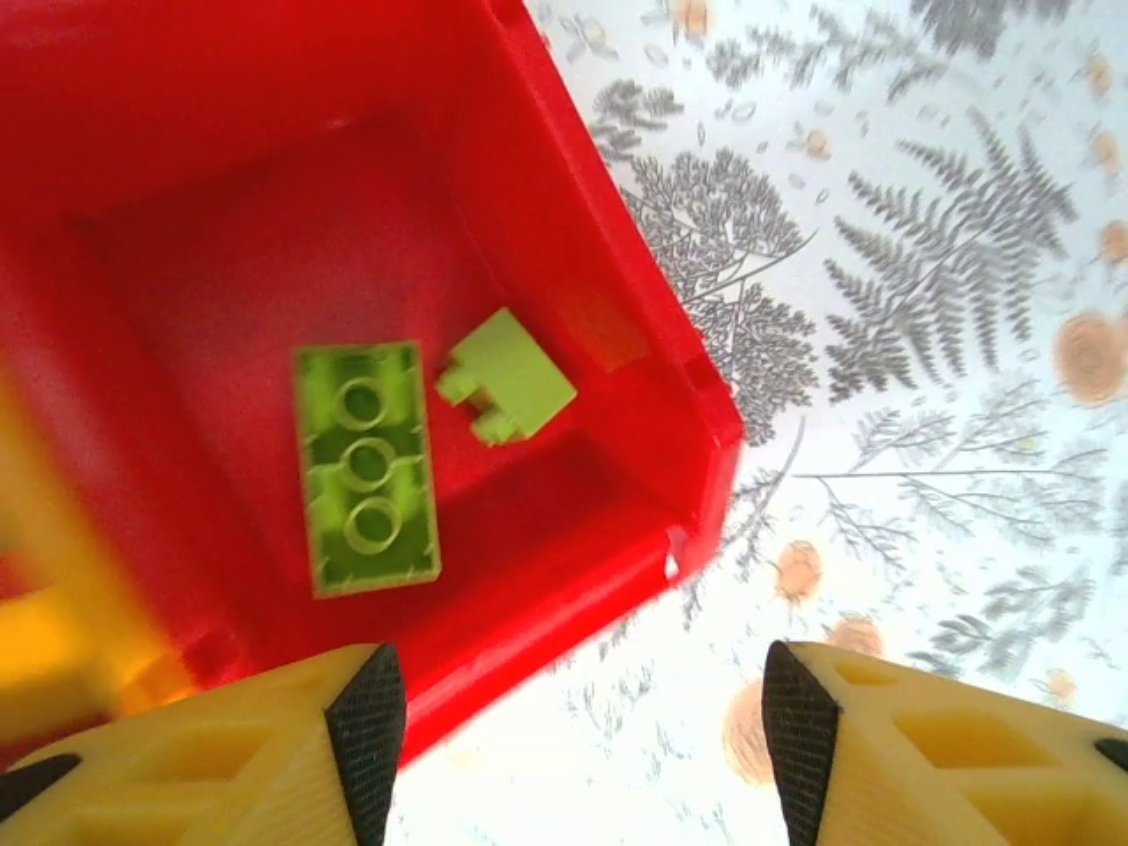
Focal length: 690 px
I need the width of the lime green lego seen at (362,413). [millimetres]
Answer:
32
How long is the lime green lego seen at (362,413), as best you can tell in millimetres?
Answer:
64
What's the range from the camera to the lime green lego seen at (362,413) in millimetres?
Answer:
182
